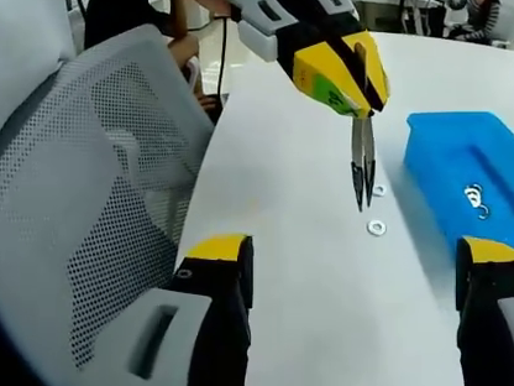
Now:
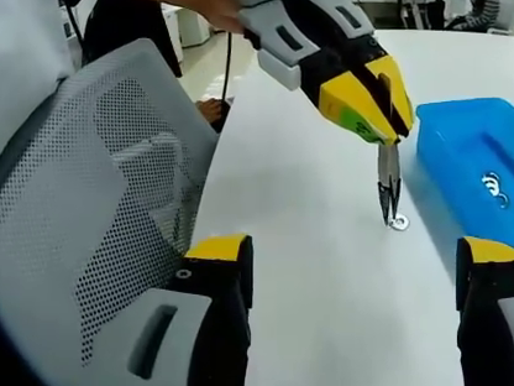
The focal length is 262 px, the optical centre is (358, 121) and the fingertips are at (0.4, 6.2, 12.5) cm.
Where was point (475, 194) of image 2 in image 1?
[457, 204]
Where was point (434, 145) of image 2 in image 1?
[422, 153]
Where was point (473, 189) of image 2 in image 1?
[456, 199]
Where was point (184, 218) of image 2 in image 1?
[176, 205]
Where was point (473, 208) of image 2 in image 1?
[455, 217]
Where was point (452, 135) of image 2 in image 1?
[441, 145]
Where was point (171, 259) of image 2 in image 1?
[161, 245]
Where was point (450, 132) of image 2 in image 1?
[439, 142]
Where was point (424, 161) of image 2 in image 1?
[410, 168]
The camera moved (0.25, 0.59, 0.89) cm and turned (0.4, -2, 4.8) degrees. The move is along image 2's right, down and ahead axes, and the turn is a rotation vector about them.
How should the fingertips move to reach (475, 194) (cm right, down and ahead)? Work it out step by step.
Same point in image 1: (457, 204)
Lens distortion: too large to triangulate
Estimated depth ≈ 17.6 cm
Right of the camera ≈ 8.7 cm
Down from the camera ≈ 5.5 cm
Offset = (right, down, depth) − fingertips = (8.7, 5.5, 17.6) − (0.4, 6.2, 12.5) = (8.3, -0.7, 5.1) cm
Between the fingers? no
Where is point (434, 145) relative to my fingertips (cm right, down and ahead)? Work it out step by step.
Same point in image 1: (422, 153)
Lens distortion: small
Without the rotation = (422, 153) rotated by (-0.4, 2, -4.8) degrees = (434, 149)
Disparity in y = 149 − 145 = 4 px, too small to triangulate
Estimated depth ≈ 23.3 cm
Right of the camera ≈ 7.0 cm
Down from the camera ≈ 2.2 cm
Offset = (right, down, depth) − fingertips = (7.0, 2.2, 23.3) − (0.4, 6.2, 12.5) = (6.6, -4.0, 10.8) cm
Between the fingers? no
